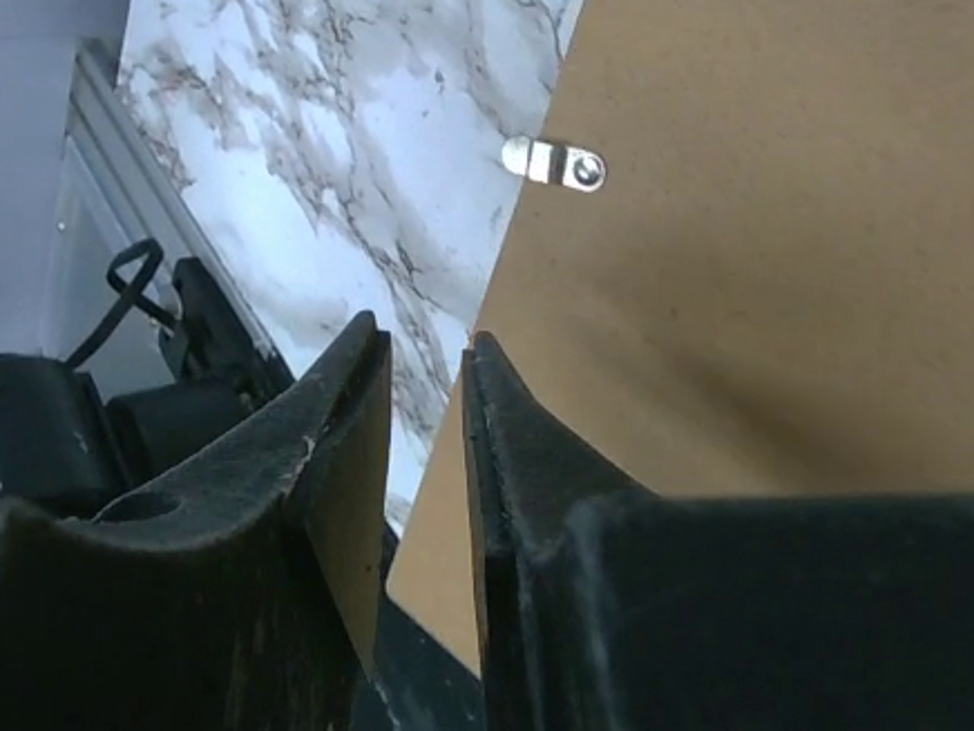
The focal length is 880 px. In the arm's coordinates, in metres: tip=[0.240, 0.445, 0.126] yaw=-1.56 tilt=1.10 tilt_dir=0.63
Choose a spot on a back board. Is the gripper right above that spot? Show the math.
Back board: pixel (854, 97)
Where the gripper would land: (565, 327)
Offset right in the picture ≈ 0.056 m
Offset up in the picture ≈ 0.040 m
Picture right, in the arm's axes = (cos(yaw), sin(yaw)) = (cos(-1.56), sin(-1.56)) = (0.011, -1.000)
Picture up, in the arm's axes = (-sin(yaw), cos(yaw)) = (1.000, 0.011)
Move = offset right · picture right + offset up · picture up = 0.056 · (0.011, -1.000) + 0.040 · (1.000, 0.011) = (0.041, -0.056) m
Target = tip + move = (0.240, 0.445) + (0.041, -0.056) = (0.281, 0.389) m
Length of the move = √(0.041² + (-0.056)²) = 0.069 m
Lined up (within 0.02 m)? 0.069 ≥ 0.02, so no
